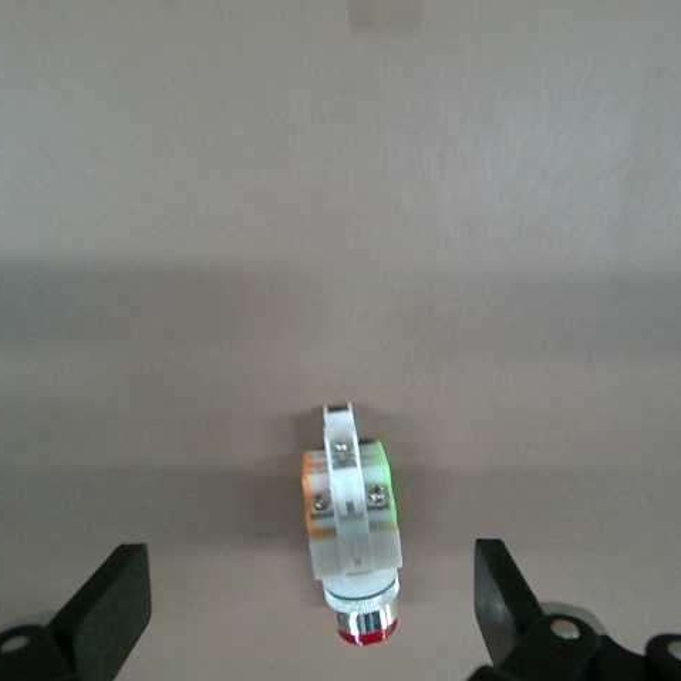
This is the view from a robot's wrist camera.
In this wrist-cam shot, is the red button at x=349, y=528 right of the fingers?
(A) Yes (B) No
A
